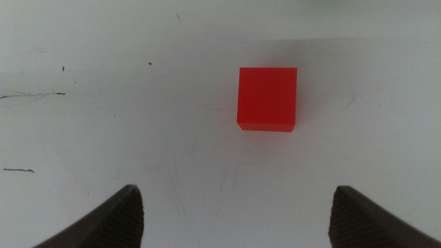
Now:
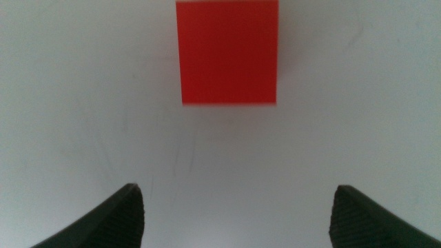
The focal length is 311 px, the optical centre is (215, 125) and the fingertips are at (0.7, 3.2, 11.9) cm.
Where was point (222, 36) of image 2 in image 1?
[264, 86]
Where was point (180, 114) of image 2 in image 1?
[230, 145]
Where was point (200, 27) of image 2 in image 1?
[251, 81]
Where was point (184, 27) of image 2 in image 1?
[242, 81]
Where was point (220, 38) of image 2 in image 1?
[262, 87]
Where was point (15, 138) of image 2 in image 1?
[117, 156]
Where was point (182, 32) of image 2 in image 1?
[241, 83]
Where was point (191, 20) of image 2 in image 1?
[247, 77]
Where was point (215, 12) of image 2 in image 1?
[261, 74]
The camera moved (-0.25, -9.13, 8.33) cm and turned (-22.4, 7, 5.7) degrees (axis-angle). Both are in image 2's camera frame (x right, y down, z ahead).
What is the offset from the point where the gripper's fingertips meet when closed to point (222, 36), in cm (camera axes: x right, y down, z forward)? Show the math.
In image 1: (264, 86)
Lens distortion: small
Corrected for the turn = (264, 86) rotated by (22.4, -7, -5.7) degrees = (218, -53)
Shift in y = -53 - 36 = -89 px
Pixels from centre = -53 - 125 = -178 px
Depth = (focal length * move down - pixels from centre * move ahead) / shift = (311 * (-9.13) - (-178) * 8.33) / (-89) = (-2839.43 - (-1482.74)) / (-89) = -1356.69 / (-89) = 15.2 cm
Right of the camera = (x - centre x) * depth / focal length = (222 - 215) * 15.2 / 311 = 0.3 cm
Down from the camera = (y - centre y) * depth / focal length = (36 - 125) * 15.2 / 311 = -4.3 cm
From the fingertips = (right, down, depth) - fingertips = (0.3, -4.3, 15.2) - (0.7, 3.2, 11.9) = (-0.4, -7.5, 3.3) cm
Between the fingers? no
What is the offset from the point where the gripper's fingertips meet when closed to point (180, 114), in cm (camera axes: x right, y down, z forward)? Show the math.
In image 1: (230, 145)
Lens distortion: small
Corrected for the turn = (230, 145) rotated by (22.4, -7, -5.7) degrees = (187, 20)
Shift in y = 20 - 114 = -94 px
Pixels from centre = 20 - 125 = -105 px
Depth = (focal length * move down - pixels from centre * move ahead) / shift = (311 * (-9.13) - (-105) * 8.33) / (-94) = (-2839.43 - (-874.65)) / (-94) = -1964.78 / (-94) = 20.9 cm
Right of the camera = (x - centre x) * depth / focal length = (180 - 215) * 20.9 / 311 = -2.4 cm
Down from the camera = (y - centre y) * depth / focal length = (114 - 125) * 20.9 / 311 = -0.7 cm
From the fingertips = (right, down, depth) - fingertips = (-2.4, -0.7, 20.9) - (0.7, 3.2, 11.9) = (-3.1, -3.9, 9.0) cm
Between the fingers? no
